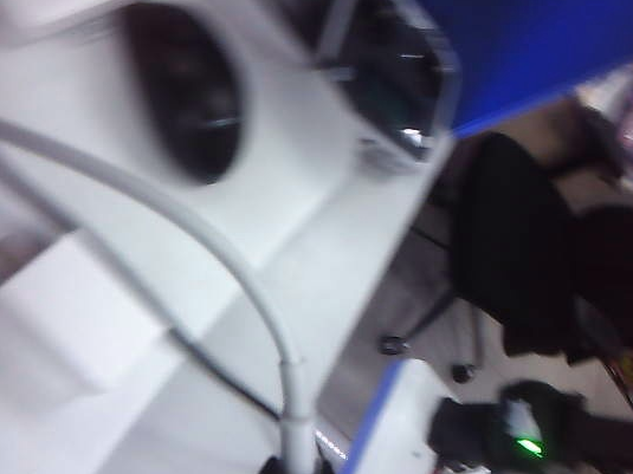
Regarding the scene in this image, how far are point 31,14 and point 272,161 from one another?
0.167 metres

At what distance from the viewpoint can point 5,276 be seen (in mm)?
266

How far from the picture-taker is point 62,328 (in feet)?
0.810

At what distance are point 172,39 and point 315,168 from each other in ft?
0.464

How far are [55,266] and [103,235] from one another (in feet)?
0.171

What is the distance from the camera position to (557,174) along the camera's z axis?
1497 mm

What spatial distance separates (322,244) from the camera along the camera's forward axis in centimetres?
48.0

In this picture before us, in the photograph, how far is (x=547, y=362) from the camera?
2.254 m

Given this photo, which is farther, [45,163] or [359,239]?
[359,239]

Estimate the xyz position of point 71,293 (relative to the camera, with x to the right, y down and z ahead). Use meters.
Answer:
(-0.111, 0.026, 0.252)

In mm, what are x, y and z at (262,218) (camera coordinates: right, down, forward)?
(-37, -13, 373)

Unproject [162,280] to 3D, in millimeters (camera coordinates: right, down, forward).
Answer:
(-89, 26, 317)

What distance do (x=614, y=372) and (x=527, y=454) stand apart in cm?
278.0

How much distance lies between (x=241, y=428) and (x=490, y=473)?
241 mm

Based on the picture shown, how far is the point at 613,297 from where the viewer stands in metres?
1.351

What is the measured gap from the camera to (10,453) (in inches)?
9.90

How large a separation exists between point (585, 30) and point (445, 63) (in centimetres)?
13.4

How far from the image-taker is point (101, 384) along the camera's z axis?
253 millimetres

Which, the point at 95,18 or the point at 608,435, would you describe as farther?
the point at 608,435

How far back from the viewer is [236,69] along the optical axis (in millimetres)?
340

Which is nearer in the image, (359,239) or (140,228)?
(140,228)

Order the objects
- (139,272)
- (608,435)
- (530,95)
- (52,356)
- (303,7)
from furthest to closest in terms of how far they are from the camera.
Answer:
1. (530,95)
2. (303,7)
3. (608,435)
4. (139,272)
5. (52,356)

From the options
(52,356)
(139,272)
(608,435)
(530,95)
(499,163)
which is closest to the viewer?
(52,356)
